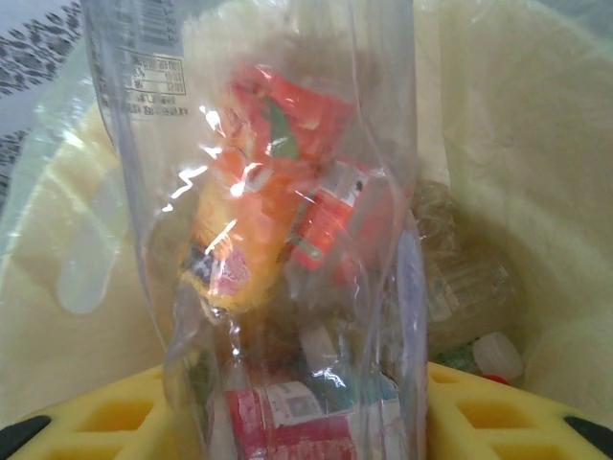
From where this photo was taken, how far away is point (27, 295), in cm? Reply in plain English. 18.1 centimetres or so.
From where this photo was taken, how far away is point (577, 253), in cm? Reply in plain English. 15.1 centimetres or so.
From where this photo was taken, how far away is point (40, 293), in cm? Reply in plain English. 18.6 centimetres or so.
